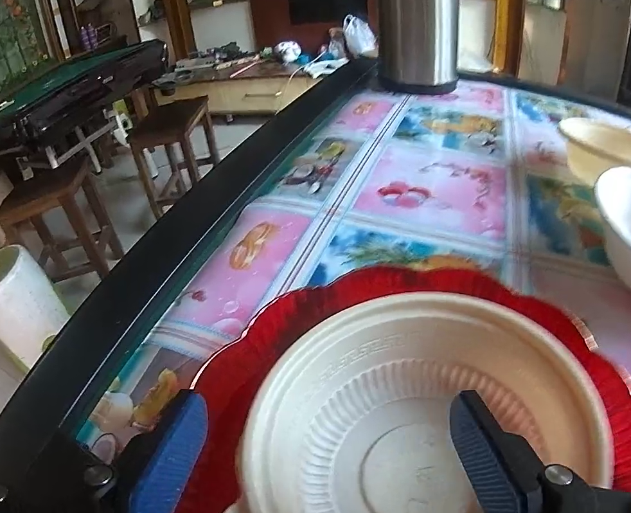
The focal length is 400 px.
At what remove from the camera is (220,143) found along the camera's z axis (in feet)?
7.032

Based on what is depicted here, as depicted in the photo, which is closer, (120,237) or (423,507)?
(423,507)

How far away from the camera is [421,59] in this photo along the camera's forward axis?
0.502 metres

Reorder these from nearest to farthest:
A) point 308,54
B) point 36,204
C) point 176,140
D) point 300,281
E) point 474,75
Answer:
point 300,281 → point 474,75 → point 36,204 → point 176,140 → point 308,54

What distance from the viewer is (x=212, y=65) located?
2388mm

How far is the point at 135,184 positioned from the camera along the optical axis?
6.462ft

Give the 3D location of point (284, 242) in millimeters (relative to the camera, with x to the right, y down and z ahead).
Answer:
(-23, -10, 289)

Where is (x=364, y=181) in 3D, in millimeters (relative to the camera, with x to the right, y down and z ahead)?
(42, -66, 345)

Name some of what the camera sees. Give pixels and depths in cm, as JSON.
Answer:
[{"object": "red scalloped plate", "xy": [609, 368], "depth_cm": 14.0}, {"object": "cream plate", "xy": [397, 432], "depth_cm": 17.2}]

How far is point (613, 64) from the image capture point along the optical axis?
1601mm

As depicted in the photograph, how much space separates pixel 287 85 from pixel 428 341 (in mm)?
2196

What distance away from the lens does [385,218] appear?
30.5 centimetres

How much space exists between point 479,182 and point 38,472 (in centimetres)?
39.8

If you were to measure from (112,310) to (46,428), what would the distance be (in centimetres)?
9.8

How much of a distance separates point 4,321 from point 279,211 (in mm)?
1134

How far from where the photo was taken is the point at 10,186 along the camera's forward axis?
5.638 ft

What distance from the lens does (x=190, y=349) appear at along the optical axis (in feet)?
0.732

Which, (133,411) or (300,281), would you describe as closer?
(133,411)
